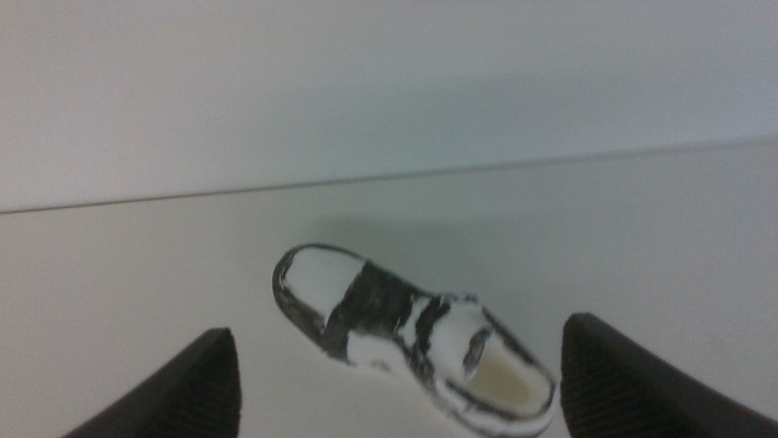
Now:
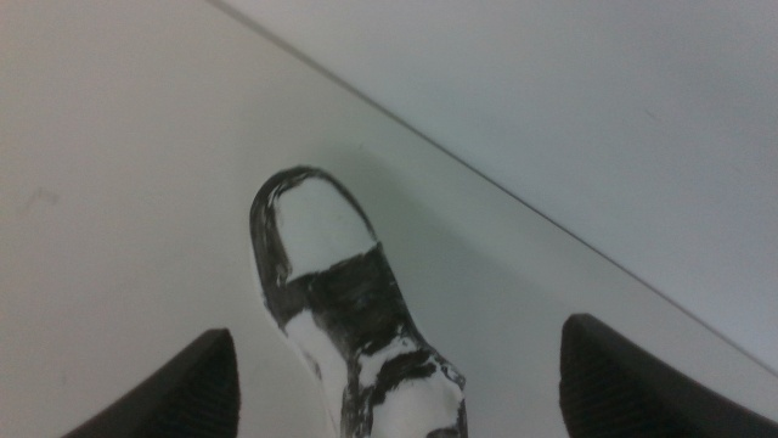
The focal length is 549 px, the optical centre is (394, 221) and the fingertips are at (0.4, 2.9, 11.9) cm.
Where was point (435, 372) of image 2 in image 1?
[452, 304]
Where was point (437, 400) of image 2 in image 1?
[463, 320]
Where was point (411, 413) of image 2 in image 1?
[451, 339]
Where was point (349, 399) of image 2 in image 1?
[410, 362]
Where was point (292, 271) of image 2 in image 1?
[324, 317]
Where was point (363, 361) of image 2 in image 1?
[402, 332]
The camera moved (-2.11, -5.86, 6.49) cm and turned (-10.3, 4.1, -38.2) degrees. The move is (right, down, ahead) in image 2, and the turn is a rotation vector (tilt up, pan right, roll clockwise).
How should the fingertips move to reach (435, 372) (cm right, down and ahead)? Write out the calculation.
Same point in image 1: (452, 304)
Lens distortion: small
With the camera's turn undone = (452, 304) rotated by (10.3, -4.1, 38.2) degrees = (384, 217)
Shift in y = 217 − 372 = -155 px
Pixels from centre = 217 − 221 = -4 px
Depth = (focal length × move down − pixels from centre × move ahead) / shift = (549 × (-5.86) − (-4) × 6.49) / (-155) = (-3217.14 − (-25.96)) / (-155) = -3191.18 / (-155) = 20.6 cm
Right of the camera = (x − centre x) × depth / focal length = (435 − 394) × 20.6 / 549 = 1.5 cm
Down from the camera = (y − centre y) × depth / focal length = (372 − 221) × 20.6 / 549 = 5.7 cm
Offset = (right, down, depth) − fingertips = (1.5, 5.7, 20.6) − (0.4, 2.9, 11.9) = (1.1, 2.8, 8.7) cm
Is that point where the fingertips would close? no
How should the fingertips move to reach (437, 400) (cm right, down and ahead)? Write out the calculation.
Same point in image 1: (463, 320)
Lens distortion: small
With the camera's turn undone = (463, 320) rotated by (10.3, -4.1, 38.2) degrees = (382, 235)
Shift in y = 235 − 400 = -165 px
Pixels from centre = 235 − 221 = 14 px
Depth = (focal length × move down − pixels from centre × move ahead) / shift = (549 × (-5.86) − 14 × 6.49) / (-165) = (-3217.14 − 90.86) / (-165) = -3308 / (-165) = 20.0 cm
Right of the camera = (x − centre x) × depth / focal length = (437 − 394) × 20.0 / 549 = 1.6 cm
Down from the camera = (y − centre y) × depth / focal length = (400 − 221) × 20.0 / 549 = 6.5 cm
Offset = (right, down, depth) − fingertips = (1.6, 6.5, 20.0) − (0.4, 2.9, 11.9) = (1.2, 3.6, 8.1) cm
Is that point where the fingertips would close? no
